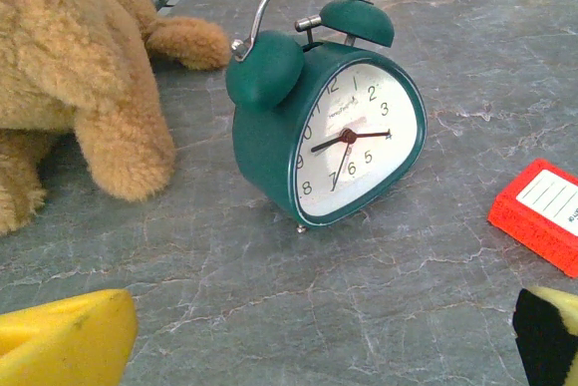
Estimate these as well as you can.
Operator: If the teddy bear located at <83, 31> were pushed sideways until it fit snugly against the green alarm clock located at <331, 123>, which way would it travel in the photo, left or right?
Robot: right
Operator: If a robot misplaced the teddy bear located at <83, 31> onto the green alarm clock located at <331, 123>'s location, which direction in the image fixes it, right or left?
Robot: left
